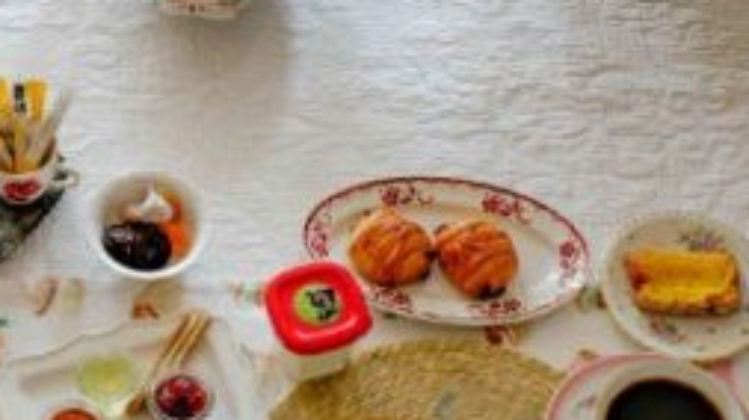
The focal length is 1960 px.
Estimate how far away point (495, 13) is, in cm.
169.5
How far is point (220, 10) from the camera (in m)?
1.643
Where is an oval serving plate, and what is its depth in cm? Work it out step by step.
Location: (445, 205)
Edge pixels: (309, 220), (590, 273)
Apparent size = sqrt((590 - 309)**2 + (273 - 220)**2) = 286 px
True size ~ 23.0 cm
Depth = focal length * true size / apparent size = 1960 * 23.0 / 286 = 157.6 cm
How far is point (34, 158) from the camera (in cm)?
155.9
